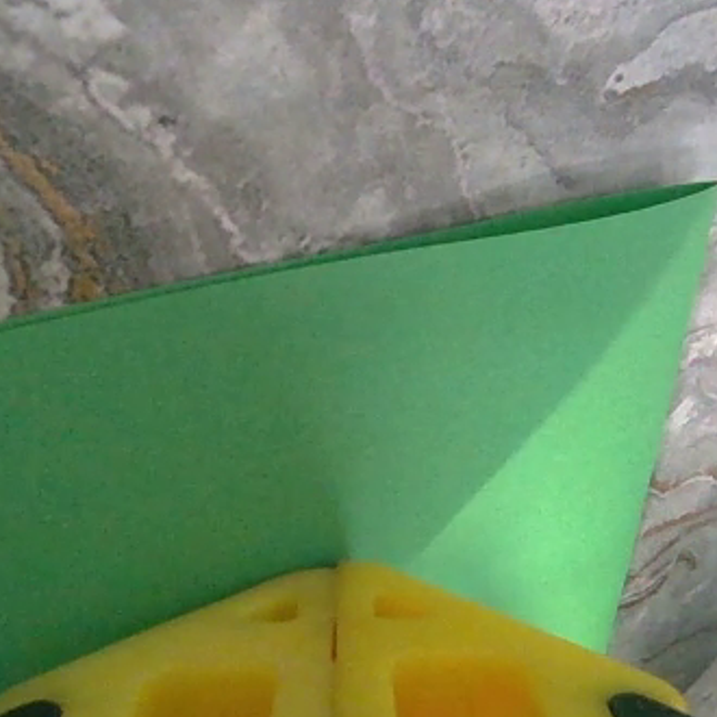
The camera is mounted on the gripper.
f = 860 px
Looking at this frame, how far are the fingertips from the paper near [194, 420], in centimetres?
approx. 3.4 cm
